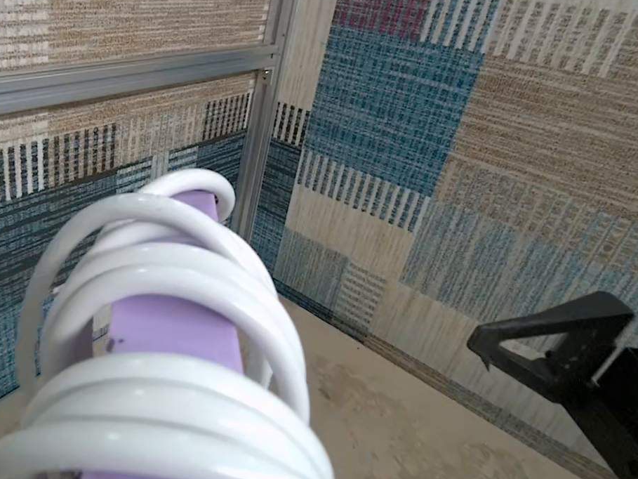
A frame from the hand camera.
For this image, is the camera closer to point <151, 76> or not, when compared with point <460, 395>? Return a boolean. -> true
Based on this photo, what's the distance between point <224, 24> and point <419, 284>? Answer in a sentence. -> Between point <224, 24> and point <419, 284>, the distance is 47.7 centimetres.
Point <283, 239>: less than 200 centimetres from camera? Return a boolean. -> true
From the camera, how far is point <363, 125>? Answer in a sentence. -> The camera is separated from point <363, 125> by 77.6 centimetres.
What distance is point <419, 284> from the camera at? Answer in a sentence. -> From the viewpoint of this photo, point <419, 284> is 81.9 centimetres away.
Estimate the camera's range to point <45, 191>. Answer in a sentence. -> Point <45, 191> lies at roughly 49.2 centimetres from the camera.
